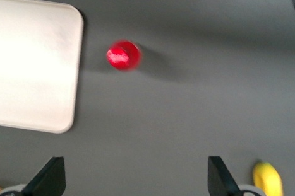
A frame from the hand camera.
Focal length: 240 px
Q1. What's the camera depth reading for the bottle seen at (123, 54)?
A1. About 32.7cm

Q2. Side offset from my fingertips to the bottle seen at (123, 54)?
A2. 2.5cm left

